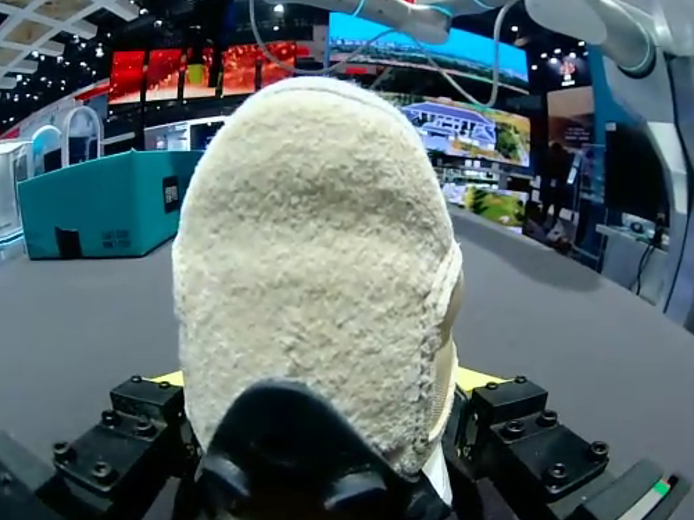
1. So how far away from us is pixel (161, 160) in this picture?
354 millimeters
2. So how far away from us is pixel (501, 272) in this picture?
297 millimeters
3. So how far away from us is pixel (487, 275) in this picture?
287 millimeters
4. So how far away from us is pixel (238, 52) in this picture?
3820 millimeters
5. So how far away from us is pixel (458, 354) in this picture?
166 millimeters
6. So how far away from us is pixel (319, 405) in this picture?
48 millimeters
